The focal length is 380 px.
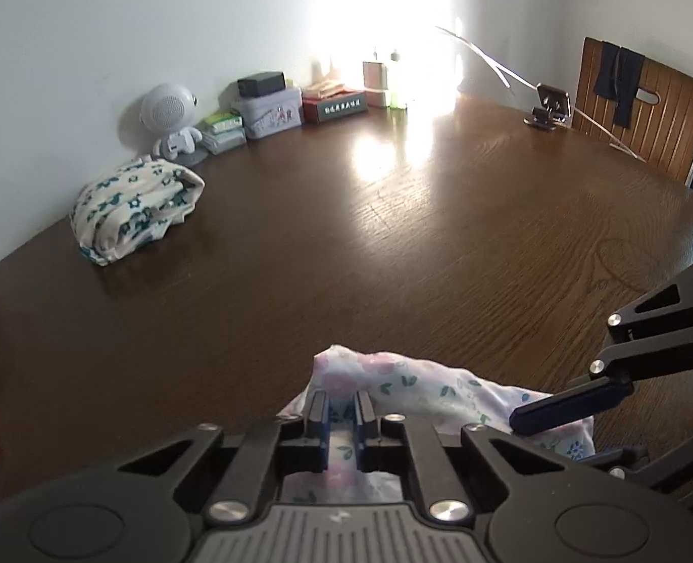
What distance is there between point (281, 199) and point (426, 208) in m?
0.151

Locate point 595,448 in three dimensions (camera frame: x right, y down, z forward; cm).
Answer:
(14.0, 9.0, 16.0)

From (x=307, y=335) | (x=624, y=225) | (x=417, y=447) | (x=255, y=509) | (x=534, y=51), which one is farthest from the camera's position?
(x=534, y=51)

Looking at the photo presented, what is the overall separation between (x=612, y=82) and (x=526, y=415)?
1020mm

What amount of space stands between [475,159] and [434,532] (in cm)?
45.2

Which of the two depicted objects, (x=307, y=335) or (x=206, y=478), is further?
(x=307, y=335)

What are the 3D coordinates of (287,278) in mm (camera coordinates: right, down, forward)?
(-46, -3, 291)

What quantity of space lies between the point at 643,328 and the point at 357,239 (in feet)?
0.767

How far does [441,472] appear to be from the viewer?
6.9 centimetres

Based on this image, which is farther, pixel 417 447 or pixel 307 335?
pixel 307 335

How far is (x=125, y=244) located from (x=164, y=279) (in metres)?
0.077

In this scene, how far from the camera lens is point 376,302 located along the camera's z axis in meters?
0.262

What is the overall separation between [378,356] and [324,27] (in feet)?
2.171

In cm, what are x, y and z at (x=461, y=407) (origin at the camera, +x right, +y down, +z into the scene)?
(5.1, 5.5, 15.5)

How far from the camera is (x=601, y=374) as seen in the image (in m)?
0.131

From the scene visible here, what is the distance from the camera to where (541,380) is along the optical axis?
0.200m

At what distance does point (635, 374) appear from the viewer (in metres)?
0.123

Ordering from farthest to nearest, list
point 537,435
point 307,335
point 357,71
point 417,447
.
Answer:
point 357,71 > point 307,335 > point 537,435 > point 417,447

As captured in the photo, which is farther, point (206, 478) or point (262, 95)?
point (262, 95)

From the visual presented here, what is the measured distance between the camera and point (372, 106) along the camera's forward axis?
0.634 meters

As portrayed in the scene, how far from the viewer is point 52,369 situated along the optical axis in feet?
0.778

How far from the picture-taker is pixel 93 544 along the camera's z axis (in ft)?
0.125

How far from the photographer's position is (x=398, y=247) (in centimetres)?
30.7
